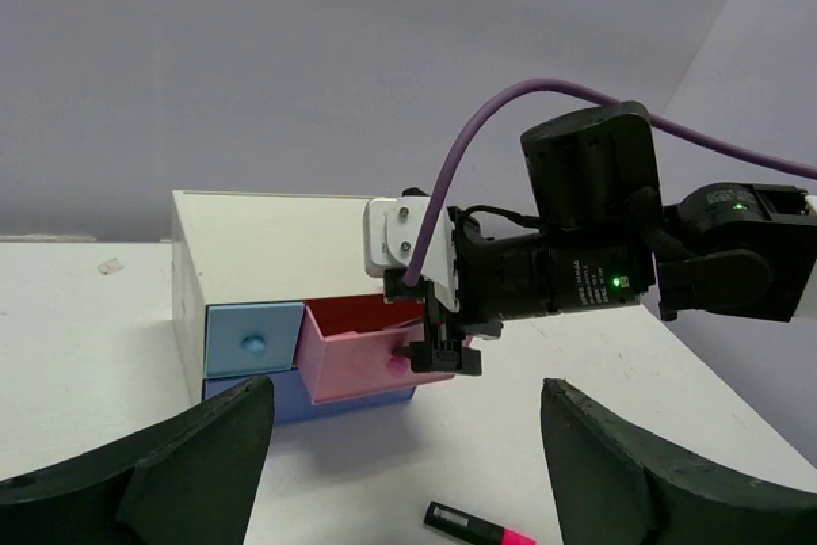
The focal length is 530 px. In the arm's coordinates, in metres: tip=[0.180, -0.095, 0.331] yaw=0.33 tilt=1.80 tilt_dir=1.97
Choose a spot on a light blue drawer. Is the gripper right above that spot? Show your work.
Light blue drawer: at (251, 339)
Spot straight below the gripper: below the picture
Error right in the picture ≈ -0.080 m
Error up in the picture ≈ 0.229 m
Picture right, in the arm's axes = (cos(yaw), sin(yaw)) = (cos(0.33), sin(0.33)) = (0.946, 0.324)
Picture up, in the arm's axes = (-sin(yaw), cos(yaw)) = (-0.324, 0.946)
Move = error right · picture right + error up · picture up = -0.080 · (0.946, 0.324) + 0.229 · (-0.324, 0.946) = (-0.150, 0.191) m
Goal = tip + move = (0.180, -0.095) + (-0.150, 0.191) = (0.030, 0.096) m
Length of the move = √((-0.150)² + 0.191²) = 0.243 m
Lined up (within 0.02 m)? 0.243 ≥ 0.02, so no
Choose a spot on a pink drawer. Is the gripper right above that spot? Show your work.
Pink drawer: at (350, 339)
Spot straight below the gripper: below the picture
Error right in the picture ≈ -0.005 m
Error up in the picture ≈ 0.214 m
Picture right, in the arm's axes = (cos(yaw), sin(yaw)) = (cos(0.33), sin(0.33)) = (0.946, 0.324)
Picture up, in the arm's axes = (-sin(yaw), cos(yaw)) = (-0.324, 0.946)
Move = error right · picture right + error up · picture up = -0.005 · (0.946, 0.324) + 0.214 · (-0.324, 0.946) = (-0.074, 0.201) m
Goal = tip + move = (0.180, -0.095) + (-0.074, 0.201) = (0.106, 0.106) m
Length of the move = √((-0.074)² + 0.201²) = 0.214 m
Lined up (within 0.02 m)? 0.214 ≥ 0.02, so no
